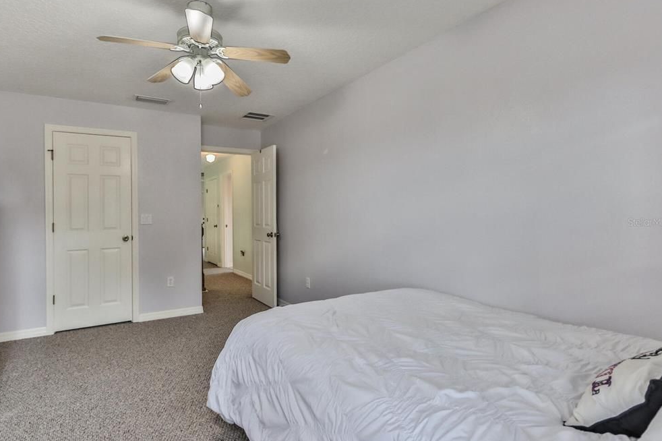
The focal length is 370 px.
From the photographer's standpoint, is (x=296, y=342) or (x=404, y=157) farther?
(x=404, y=157)

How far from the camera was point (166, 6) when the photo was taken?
207cm

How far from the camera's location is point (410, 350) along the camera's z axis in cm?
144

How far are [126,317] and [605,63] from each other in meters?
4.52

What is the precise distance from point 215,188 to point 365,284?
5928mm

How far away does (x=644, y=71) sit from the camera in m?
1.58

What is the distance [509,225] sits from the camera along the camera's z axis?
6.89 ft

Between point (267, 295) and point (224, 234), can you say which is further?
point (224, 234)

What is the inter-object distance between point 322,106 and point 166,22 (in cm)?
180

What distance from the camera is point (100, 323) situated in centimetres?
385

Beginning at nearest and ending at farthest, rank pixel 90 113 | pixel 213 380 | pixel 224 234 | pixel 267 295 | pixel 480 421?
pixel 480 421, pixel 213 380, pixel 90 113, pixel 267 295, pixel 224 234

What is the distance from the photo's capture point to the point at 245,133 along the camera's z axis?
4.98 m

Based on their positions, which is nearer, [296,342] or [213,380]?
[296,342]

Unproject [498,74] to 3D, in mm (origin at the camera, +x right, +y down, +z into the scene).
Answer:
(974, -850, 2149)

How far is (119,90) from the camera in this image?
3397 mm

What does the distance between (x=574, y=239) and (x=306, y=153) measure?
2.83 m

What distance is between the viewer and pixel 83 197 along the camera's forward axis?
3753 mm

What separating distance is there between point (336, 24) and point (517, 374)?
2.13m

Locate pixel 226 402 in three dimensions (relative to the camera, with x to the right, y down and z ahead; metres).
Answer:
(-0.52, 0.91, 1.82)

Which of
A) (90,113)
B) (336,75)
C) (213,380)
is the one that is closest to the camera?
(213,380)

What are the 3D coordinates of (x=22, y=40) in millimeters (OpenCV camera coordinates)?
(-2047, -1192, 2409)

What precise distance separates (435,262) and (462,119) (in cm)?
97

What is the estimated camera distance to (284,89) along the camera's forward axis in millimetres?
3466
